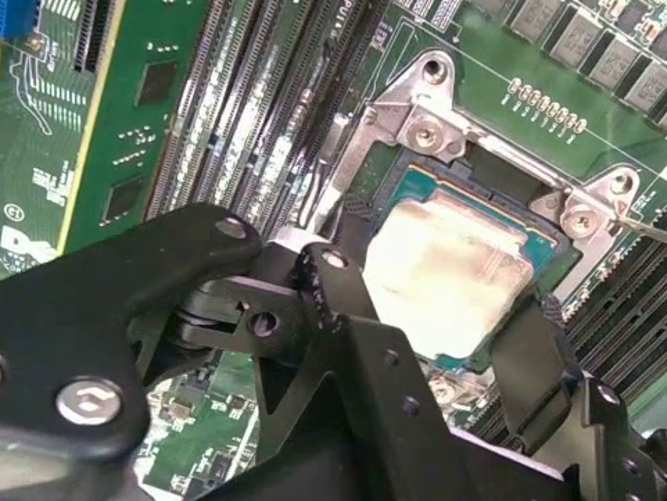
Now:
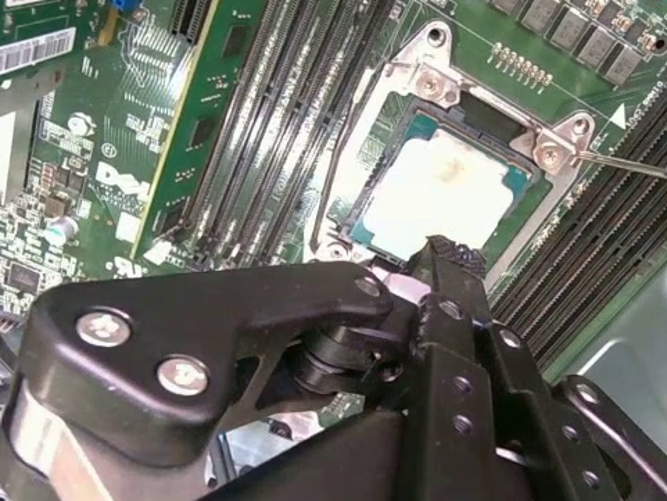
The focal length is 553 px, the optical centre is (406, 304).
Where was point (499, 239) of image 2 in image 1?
[514, 318]
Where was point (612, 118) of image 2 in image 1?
[662, 173]
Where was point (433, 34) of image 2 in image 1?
[430, 67]
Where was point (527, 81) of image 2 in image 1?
[554, 127]
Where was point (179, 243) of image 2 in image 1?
hidden
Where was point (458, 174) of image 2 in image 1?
[462, 244]
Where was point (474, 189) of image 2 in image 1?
[483, 262]
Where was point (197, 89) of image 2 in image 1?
[103, 150]
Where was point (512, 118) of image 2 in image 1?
[533, 176]
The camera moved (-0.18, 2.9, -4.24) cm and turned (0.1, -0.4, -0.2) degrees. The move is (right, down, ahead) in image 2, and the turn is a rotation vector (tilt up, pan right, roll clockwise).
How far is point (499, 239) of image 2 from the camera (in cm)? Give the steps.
In image 1: (514, 318)
Lens distortion: small
Without the rotation = (514, 318) rotated by (-0.1, 0.4, 0.2) degrees = (518, 319)
Parallax in y = 319 - 239 = 80 px
Pixels from centre = 319 - 304 = 15 px
Depth = (focal length * move down - pixels from centre * move ahead) / parallax = (553 * 2.9 - 15 * (-4.24)) / 80 = (1603.7 - (-63.6)) / 80 = 1667.3 / 80 = 20.8 cm
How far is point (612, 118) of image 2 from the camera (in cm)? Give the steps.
In image 1: (662, 173)
Lens distortion: small
Without the rotation = (662, 173) rotated by (-0.1, 0.4, 0.2) degrees = (667, 174)
Parallax in y = 174 - 118 = 56 px
Pixels from centre = 174 - 304 = -130 px
Depth = (focal length * move down - pixels from centre * move ahead) / parallax = (553 * 2.9 - (-130) * (-4.24)) / 56 = (1603.7 - 551.2) / 56 = 1052.5 / 56 = 18.8 cm
